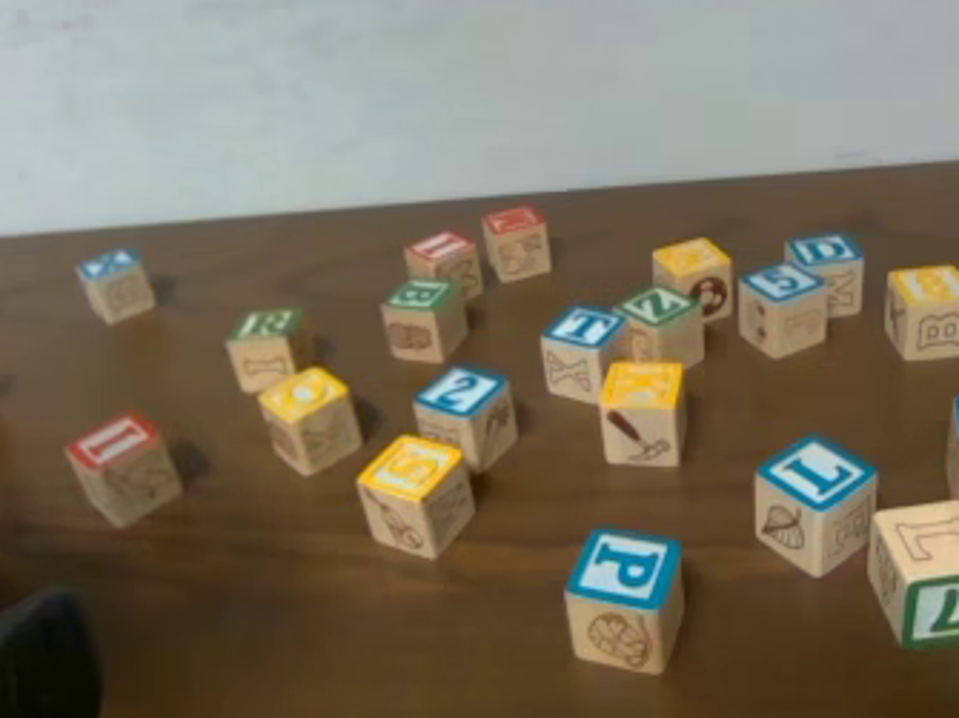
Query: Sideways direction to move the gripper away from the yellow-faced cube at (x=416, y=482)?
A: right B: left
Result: A
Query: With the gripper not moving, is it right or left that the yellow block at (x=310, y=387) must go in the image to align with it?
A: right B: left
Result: A
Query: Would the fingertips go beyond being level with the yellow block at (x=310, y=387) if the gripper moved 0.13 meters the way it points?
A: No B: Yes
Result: A
